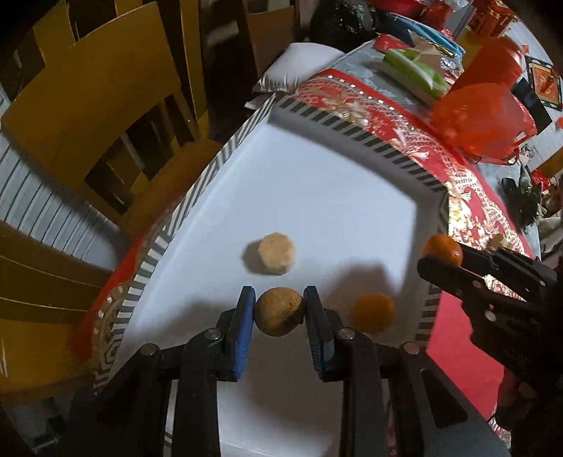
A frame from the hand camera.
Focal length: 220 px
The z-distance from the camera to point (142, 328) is 139 millimeters.
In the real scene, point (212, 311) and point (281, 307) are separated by 76 millimeters, point to point.
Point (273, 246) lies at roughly 160 millimeters from the camera.
